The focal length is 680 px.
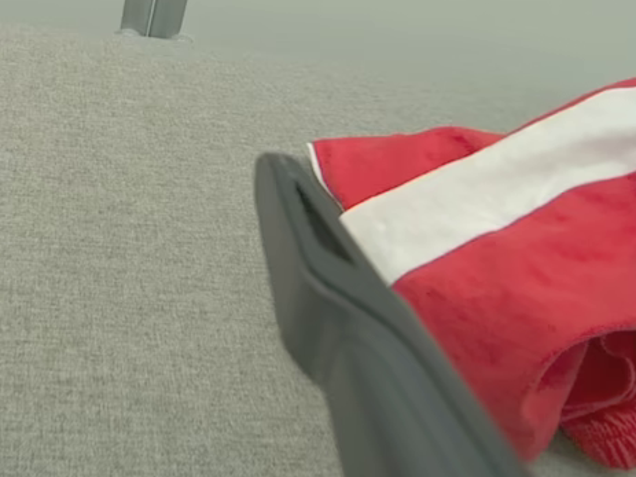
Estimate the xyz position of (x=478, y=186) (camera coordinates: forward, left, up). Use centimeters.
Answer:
(25.8, -5.3, 1.9)

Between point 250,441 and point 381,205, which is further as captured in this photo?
point 381,205

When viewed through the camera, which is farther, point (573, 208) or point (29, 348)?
point (573, 208)

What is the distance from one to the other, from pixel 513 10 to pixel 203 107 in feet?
2.005

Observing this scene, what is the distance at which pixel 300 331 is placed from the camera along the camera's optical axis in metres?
0.089

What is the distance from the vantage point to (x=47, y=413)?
205 millimetres

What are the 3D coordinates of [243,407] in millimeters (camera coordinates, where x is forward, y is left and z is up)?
(236, 25, -56)

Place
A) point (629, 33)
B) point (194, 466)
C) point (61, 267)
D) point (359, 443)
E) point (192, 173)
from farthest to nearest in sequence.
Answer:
point (629, 33)
point (192, 173)
point (61, 267)
point (194, 466)
point (359, 443)

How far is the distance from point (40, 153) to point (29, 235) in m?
0.057

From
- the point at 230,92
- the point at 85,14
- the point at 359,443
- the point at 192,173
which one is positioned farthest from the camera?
the point at 85,14

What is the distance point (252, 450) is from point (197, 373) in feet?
0.098

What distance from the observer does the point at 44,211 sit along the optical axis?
26.5 cm

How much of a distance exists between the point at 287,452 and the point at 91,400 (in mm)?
65

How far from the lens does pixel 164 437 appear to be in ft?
0.710

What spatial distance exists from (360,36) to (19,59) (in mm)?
544

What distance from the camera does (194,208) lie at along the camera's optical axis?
0.985 ft

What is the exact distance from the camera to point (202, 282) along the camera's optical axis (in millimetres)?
269

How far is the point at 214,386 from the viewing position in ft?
0.780

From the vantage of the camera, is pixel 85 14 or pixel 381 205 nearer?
pixel 381 205

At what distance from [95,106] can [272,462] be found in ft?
0.664

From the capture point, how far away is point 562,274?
0.231 metres

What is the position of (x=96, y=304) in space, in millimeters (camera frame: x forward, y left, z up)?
(241, 79, -26)

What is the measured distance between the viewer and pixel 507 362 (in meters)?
0.219
